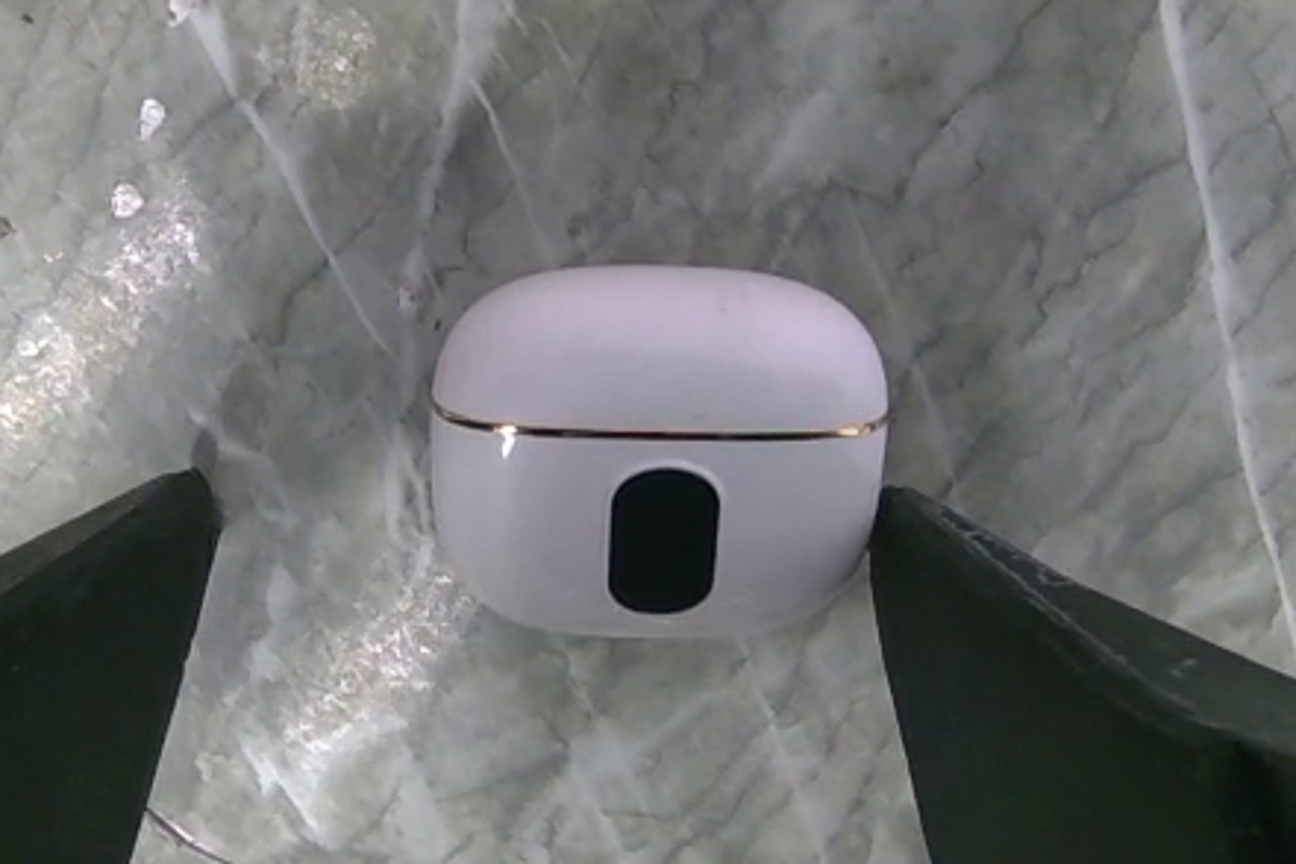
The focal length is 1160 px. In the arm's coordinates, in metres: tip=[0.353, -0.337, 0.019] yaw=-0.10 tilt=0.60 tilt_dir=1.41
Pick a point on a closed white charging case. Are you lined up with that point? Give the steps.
Closed white charging case: pixel (656, 445)
Where the gripper would land if lowered vertically: (538, 508)
Error right in the picture ≈ 0.013 m
Error up in the picture ≈ 0.015 m
Picture right, in the arm's axes = (cos(yaw), sin(yaw)) = (cos(-0.10), sin(-0.10)) = (0.995, -0.100)
Picture up, in the arm's axes = (-sin(yaw), cos(yaw)) = (0.100, 0.995)
Move = error right × picture right + error up × picture up = 0.013 × (0.995, -0.100) + 0.015 × (0.100, 0.995) = (0.014, 0.014) m
Target = tip + move = (0.353, -0.337) + (0.014, 0.014) = (0.367, -0.323) m
Distance to move = √(0.014² + 0.014²) = 0.01980 m
Lined up (within 0.02 m)? 0.01980 < 0.02, so yes
